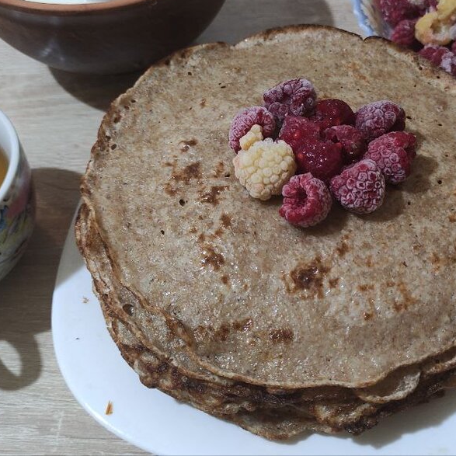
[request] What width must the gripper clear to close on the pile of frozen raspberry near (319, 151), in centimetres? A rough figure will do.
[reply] About 8 centimetres.
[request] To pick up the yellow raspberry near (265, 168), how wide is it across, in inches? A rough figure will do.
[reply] About 1 inch.
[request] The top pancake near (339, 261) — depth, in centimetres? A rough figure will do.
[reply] About 31 centimetres.
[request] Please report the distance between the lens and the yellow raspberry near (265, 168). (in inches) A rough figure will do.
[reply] About 12 inches.
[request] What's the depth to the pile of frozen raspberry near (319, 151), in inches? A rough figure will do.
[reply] About 12 inches.
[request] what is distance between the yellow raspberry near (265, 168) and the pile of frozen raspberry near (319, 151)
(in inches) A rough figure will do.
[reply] About 1 inch.
